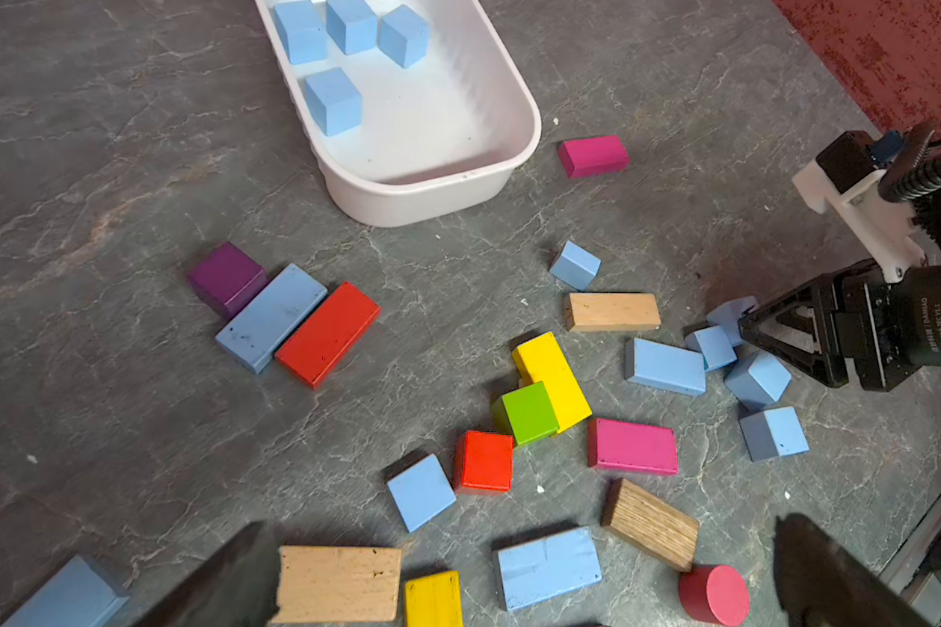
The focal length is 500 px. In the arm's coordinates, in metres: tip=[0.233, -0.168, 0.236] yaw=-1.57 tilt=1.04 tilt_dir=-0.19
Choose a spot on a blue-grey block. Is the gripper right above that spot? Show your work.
Blue-grey block: at (549, 568)
Going straight down, the gripper lands at: (401, 567)
Gap right in the picture ~ 0.082 m
Gap up in the picture ~ 0.000 m
Picture right, in the arm's axes = (cos(yaw), sin(yaw)) = (cos(-1.57), sin(-1.57)) = (0.001, -1.000)
Picture up, in the arm's axes = (-sin(yaw), cos(yaw)) = (1.000, 0.001)
Move = gap right * picture right + gap up * picture up = 0.082 * (0.001, -1.000) + 0.000 * (1.000, 0.001) = (0.000, -0.082) m
Goal = tip + move = (0.233, -0.168) + (0.000, -0.082) = (0.233, -0.250) m
Distance to move = sqrt(0.000**2 + (-0.082)**2) = 0.082 m
Lined up (within 0.02 m)? 0.082 >= 0.02, so no
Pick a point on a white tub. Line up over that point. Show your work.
White tub: at (439, 144)
Going straight down, the gripper lands at: (401, 567)
Gap right in the picture ~ -0.005 m (measured parallel to the ground, though from here the point appears right of the landing spot)
Gap up in the picture ~ 0.286 m
Picture right, in the arm's axes = (cos(yaw), sin(yaw)) = (cos(-1.57), sin(-1.57)) = (0.001, -1.000)
Picture up, in the arm's axes = (-sin(yaw), cos(yaw)) = (1.000, 0.001)
Move = gap right * picture right + gap up * picture up = -0.005 * (0.001, -1.000) + 0.286 * (1.000, 0.001) = (0.286, 0.005) m
Goal = tip + move = (0.233, -0.168) + (0.286, 0.005) = (0.519, -0.163) m
Distance to move = sqrt(0.286**2 + 0.005**2) = 0.286 m
Lined up before moving (within 0.02 m)? 0.286 >= 0.02, so no
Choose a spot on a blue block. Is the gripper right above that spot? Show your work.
Blue block: at (290, 297)
Going straight down, the gripper lands at: (401, 567)
Gap right in the picture ~ -0.087 m
Gap up in the picture ~ 0.136 m
Picture right, in the arm's axes = (cos(yaw), sin(yaw)) = (cos(-1.57), sin(-1.57)) = (0.001, -1.000)
Picture up, in the arm's axes = (-sin(yaw), cos(yaw)) = (1.000, 0.001)
Move = gap right * picture right + gap up * picture up = -0.087 * (0.001, -1.000) + 0.136 * (1.000, 0.001) = (0.136, 0.087) m
Goal = tip + move = (0.233, -0.168) + (0.136, 0.087) = (0.369, -0.081) m
Distance to move = sqrt(0.136**2 + 0.087**2) = 0.161 m
Lined up (within 0.02 m)? 0.161 >= 0.02, so no
